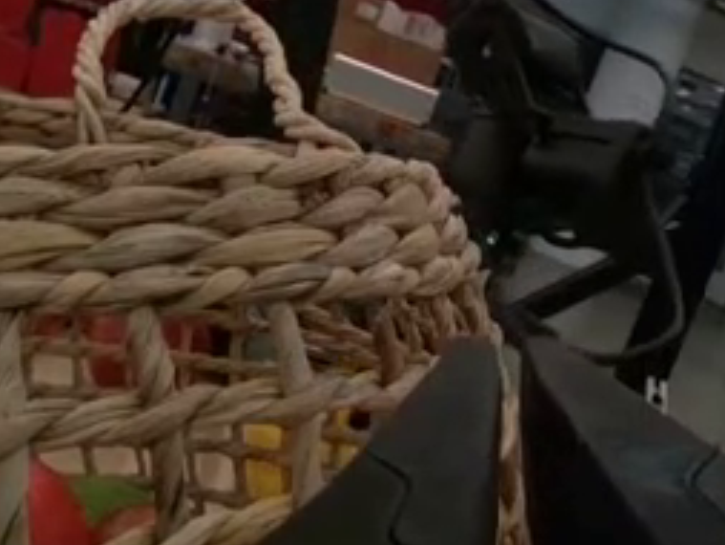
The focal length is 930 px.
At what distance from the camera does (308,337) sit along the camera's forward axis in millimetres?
196

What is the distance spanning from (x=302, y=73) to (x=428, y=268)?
0.568m

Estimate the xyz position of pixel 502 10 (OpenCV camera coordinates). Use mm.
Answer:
(89, -165, 570)

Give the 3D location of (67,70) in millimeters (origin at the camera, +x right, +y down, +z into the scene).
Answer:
(-726, -503, 2338)

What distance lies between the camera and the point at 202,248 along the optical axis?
17.6 cm

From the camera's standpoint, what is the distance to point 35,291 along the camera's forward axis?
0.162 meters

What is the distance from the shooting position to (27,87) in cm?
231.6

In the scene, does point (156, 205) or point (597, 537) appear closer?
point (597, 537)

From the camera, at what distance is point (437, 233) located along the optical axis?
0.220m

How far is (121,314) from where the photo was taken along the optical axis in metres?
0.170

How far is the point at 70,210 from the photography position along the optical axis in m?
0.169

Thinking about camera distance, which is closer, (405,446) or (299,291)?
(405,446)

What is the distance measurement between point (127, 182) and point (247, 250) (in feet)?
0.084

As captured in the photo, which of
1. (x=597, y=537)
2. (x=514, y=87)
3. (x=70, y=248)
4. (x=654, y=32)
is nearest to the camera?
(x=597, y=537)

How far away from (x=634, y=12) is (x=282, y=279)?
515.2 centimetres

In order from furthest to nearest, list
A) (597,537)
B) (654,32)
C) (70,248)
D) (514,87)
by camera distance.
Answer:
(654,32) → (514,87) → (70,248) → (597,537)

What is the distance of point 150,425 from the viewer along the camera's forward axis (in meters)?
0.166

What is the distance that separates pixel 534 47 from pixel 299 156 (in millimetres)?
394

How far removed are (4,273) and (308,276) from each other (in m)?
0.055

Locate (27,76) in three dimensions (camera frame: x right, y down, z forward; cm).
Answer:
(-81.2, -48.1, 230.6)

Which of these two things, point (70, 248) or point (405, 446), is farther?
point (70, 248)

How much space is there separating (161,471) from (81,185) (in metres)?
0.053

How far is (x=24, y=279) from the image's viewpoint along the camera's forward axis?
0.162 m
